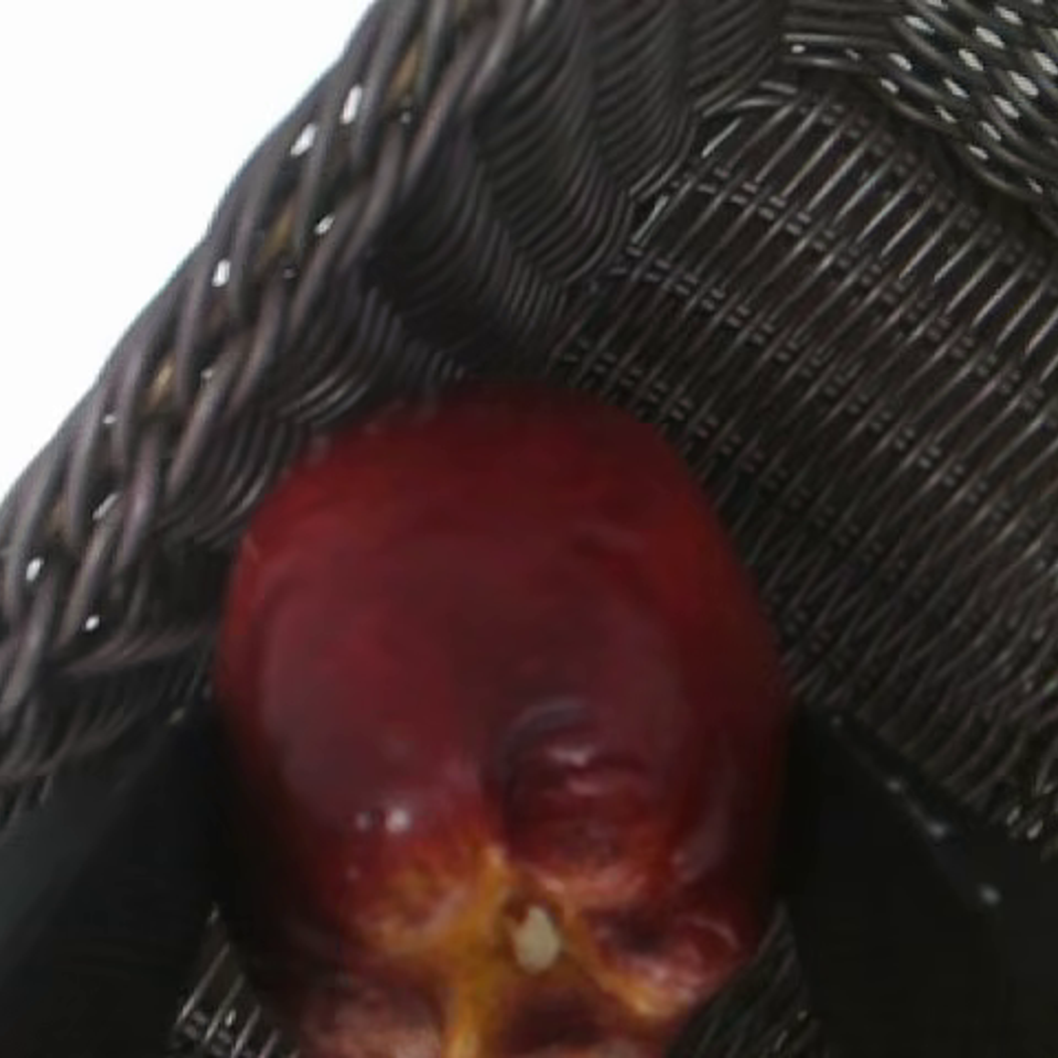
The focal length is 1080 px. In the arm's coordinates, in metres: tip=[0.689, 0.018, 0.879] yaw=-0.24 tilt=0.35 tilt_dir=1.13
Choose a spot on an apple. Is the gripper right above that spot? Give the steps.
Apple: at (499, 684)
Where the gripper would land: (496, 778)
Gap right in the image ≈ -0.002 m
Gap up in the image ≈ 0.015 m
Image right, in the arm's axes = (cos(yaw), sin(yaw)) = (cos(-0.24), sin(-0.24)) = (0.971, -0.238)
Image up, in the arm's axes = (-sin(yaw), cos(yaw)) = (0.238, 0.971)
Move = gap right × image right + gap up × image up = -0.002 × (0.971, -0.238) + 0.015 × (0.238, 0.971) = (0.002, 0.015) m
Goal = tip + move = (0.689, 0.018) + (0.002, 0.015) = (0.691, 0.033) m
Length of the move = √(0.002² + 0.015²) = 0.015 m
Lined up (within 0.02 m)? 0.015 < 0.02, so yes
